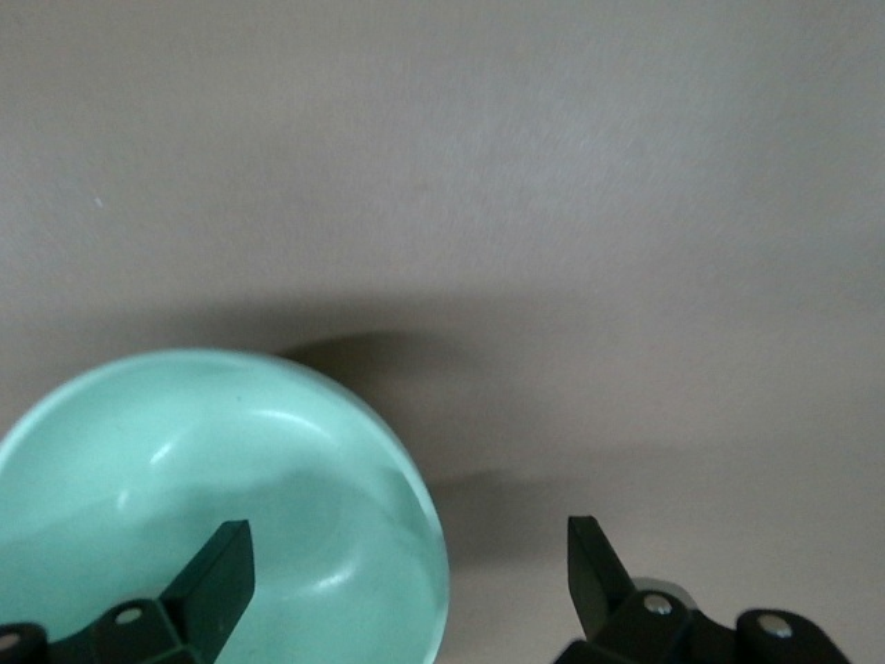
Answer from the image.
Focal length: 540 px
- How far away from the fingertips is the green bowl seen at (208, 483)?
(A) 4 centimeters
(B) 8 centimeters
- B
